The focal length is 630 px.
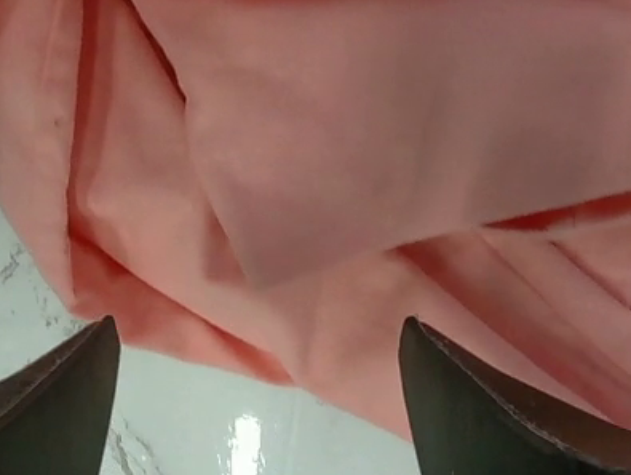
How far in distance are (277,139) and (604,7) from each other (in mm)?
90

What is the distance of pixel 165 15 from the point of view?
6.99 inches

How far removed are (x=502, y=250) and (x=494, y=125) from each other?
4.5cm

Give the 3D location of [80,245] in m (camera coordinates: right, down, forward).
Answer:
(-0.078, 0.003, 0.202)

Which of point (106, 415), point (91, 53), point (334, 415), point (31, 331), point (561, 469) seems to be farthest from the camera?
point (31, 331)

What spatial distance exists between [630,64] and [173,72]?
0.127 metres

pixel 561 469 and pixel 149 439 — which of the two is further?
pixel 149 439

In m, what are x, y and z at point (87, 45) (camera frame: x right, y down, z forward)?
(-0.070, -0.059, 0.188)

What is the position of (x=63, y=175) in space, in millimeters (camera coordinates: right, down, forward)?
(-77, -19, 186)

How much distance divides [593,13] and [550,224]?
57mm

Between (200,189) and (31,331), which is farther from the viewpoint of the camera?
(31,331)

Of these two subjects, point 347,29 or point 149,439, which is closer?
point 347,29

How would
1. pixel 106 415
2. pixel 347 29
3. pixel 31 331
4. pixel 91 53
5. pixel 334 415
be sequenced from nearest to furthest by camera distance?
pixel 106 415
pixel 347 29
pixel 91 53
pixel 334 415
pixel 31 331

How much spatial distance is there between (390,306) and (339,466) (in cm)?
8.0

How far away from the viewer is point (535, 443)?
3.14 inches

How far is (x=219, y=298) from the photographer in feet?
0.662

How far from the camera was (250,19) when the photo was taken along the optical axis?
0.170m

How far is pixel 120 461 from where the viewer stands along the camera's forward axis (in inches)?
10.90

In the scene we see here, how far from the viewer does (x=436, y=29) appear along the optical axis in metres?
0.166

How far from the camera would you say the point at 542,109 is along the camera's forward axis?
17.1cm

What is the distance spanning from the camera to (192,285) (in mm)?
200

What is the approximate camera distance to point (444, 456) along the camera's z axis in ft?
0.376

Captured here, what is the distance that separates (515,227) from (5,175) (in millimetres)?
158
